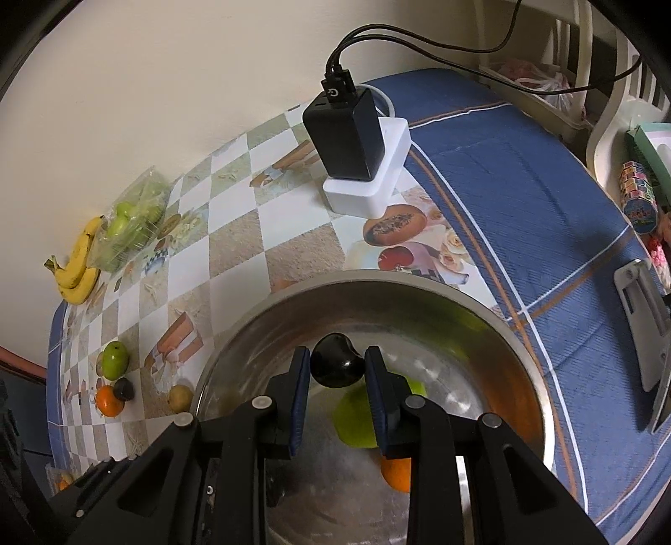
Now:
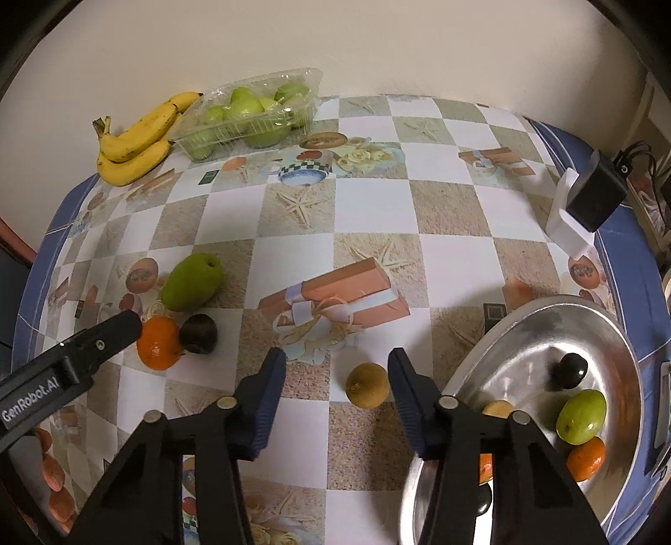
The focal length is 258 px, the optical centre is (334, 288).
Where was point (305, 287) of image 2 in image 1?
[158, 345]
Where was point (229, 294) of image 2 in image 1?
[134, 361]
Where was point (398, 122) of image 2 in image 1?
[214, 178]
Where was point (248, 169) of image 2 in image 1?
[132, 271]
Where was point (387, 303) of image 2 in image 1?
[192, 341]
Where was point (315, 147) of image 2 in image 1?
[164, 235]
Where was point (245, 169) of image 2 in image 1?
[131, 272]
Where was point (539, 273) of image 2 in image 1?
[313, 261]
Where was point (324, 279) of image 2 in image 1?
[165, 337]
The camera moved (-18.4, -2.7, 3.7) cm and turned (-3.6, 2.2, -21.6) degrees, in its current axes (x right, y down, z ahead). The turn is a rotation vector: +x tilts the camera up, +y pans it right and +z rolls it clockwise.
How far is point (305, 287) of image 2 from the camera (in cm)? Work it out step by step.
Match in image 1: (158, 345)
Lens distortion: too large to triangulate
Depth by eye ≈ 18.2 cm
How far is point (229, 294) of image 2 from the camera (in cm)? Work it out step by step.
Match in image 1: (134, 361)
Lens distortion: too large to triangulate
Depth by eye ≈ 18.7 cm
